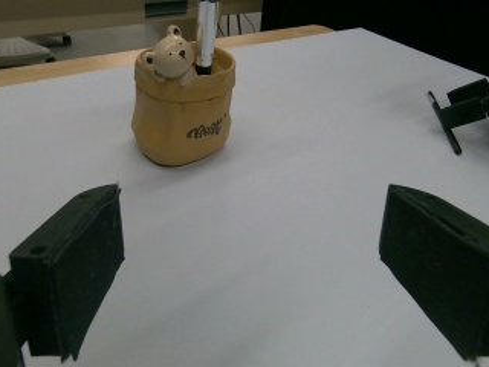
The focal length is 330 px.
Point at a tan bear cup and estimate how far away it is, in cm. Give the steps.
Location: (182, 109)
Edge pixels: (136, 101), (229, 106)
Apparent size = √((229 − 136)² + (106 − 101)²) = 93 px
Physical size ≈ 7.4 cm
Distance from the camera = focal length × physical size ÷ apparent size = 330 × 7.4 ÷ 93 = 26.3 cm
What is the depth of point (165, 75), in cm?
22.2
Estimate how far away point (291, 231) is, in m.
0.24
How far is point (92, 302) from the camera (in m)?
0.08
